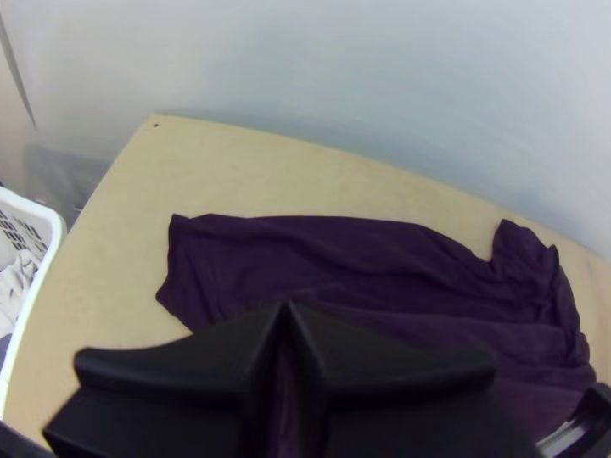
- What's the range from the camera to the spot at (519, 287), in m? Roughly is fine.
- 0.31 meters.
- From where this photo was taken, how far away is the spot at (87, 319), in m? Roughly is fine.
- 0.22 meters.
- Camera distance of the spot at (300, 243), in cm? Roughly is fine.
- 30 centimeters.
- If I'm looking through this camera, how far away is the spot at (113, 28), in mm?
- 271 millimeters.
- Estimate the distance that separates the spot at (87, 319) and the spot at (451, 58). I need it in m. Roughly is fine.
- 0.50 meters.
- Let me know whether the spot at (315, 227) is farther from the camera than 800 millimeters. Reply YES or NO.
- NO.
